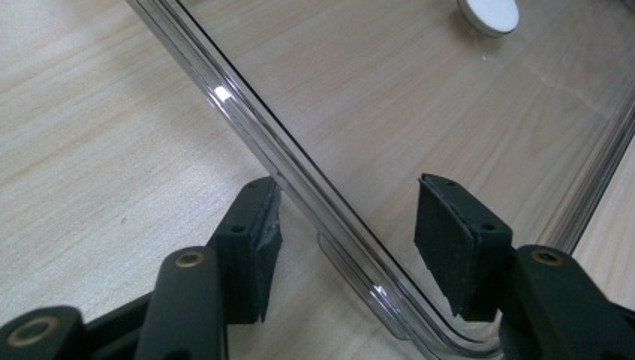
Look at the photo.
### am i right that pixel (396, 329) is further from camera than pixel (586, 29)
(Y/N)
N.

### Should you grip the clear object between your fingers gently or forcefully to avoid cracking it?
Gently

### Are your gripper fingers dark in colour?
Yes, they are dark.

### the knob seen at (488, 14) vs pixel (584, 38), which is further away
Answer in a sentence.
In this photo, of the knob seen at (488, 14) and pixel (584, 38), the more distant one is pixel (584, 38).

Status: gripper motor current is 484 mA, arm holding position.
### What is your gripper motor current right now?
My gripper motor current is 484 mA.

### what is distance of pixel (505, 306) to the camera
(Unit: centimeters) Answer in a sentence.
The estimated depth of pixel (505, 306) from the camera is 6.9 centimeters.

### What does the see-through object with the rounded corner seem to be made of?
Clear plastic

